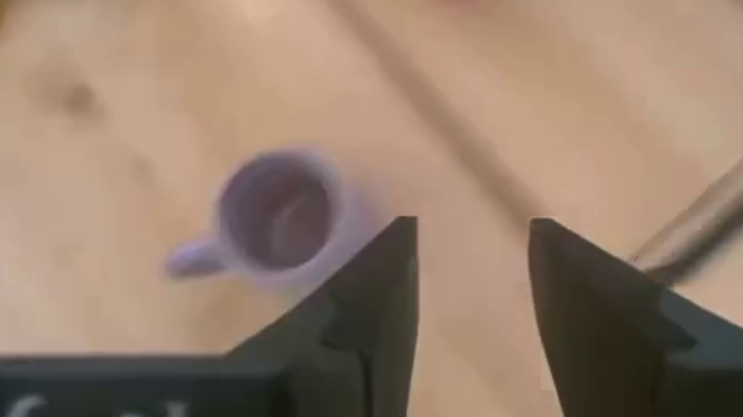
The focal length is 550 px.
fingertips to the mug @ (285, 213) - 13.4 in
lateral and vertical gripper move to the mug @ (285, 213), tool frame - left by 4.9 in and down by 5.4 in
